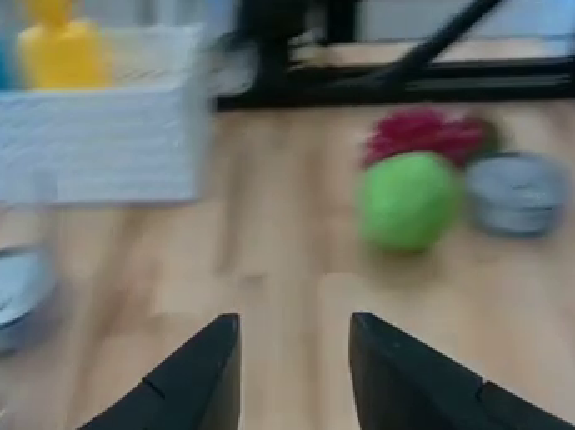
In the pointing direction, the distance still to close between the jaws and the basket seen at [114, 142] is 39.3 cm.
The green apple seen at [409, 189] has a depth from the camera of 41.7 cm.
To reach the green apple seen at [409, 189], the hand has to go right.
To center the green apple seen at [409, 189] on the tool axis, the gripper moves 11.2 cm to the right and 5.1 cm down.
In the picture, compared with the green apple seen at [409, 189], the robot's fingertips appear lower.
